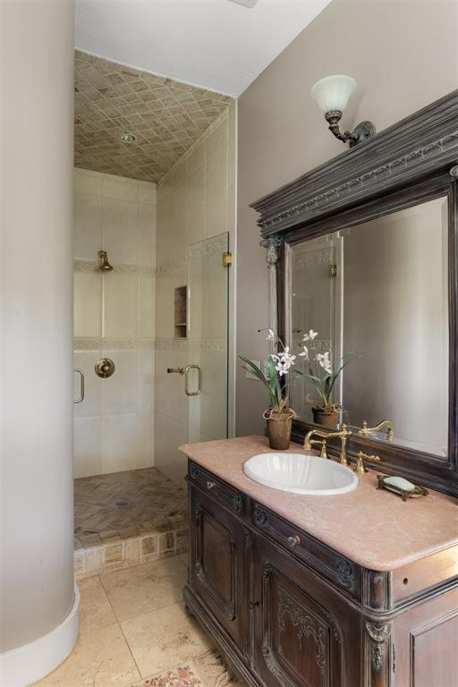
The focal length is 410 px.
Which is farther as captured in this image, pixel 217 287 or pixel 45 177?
pixel 217 287

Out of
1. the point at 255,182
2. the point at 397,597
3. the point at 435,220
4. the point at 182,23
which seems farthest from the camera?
the point at 255,182

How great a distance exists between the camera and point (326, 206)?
1.67m

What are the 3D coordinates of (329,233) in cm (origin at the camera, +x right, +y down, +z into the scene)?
(43, -47, 174)

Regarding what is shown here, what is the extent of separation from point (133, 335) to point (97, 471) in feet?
4.07

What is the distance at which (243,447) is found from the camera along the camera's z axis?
6.02ft

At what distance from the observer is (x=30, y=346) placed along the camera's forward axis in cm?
160

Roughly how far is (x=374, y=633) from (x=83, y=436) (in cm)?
305

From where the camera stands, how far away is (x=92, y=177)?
3531 mm

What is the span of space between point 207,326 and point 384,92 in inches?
66.4

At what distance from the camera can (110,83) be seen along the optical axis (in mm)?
2348

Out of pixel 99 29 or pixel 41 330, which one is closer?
pixel 41 330

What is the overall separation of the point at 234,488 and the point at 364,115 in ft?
5.02

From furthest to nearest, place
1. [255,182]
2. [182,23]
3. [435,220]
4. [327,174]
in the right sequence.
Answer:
1. [255,182]
2. [182,23]
3. [327,174]
4. [435,220]

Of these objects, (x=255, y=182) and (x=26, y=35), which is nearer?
(x=26, y=35)

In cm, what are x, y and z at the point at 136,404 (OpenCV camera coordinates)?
(-85, 56, 374)

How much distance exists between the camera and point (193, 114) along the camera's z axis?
267 cm

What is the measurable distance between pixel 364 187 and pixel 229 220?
1.24 metres

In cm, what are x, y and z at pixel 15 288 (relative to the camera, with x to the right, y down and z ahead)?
(-82, -21, 157)

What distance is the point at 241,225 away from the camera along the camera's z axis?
2473mm

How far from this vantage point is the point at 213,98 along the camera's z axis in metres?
2.52

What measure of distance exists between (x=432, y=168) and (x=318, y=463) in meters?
1.10

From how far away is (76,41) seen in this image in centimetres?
208
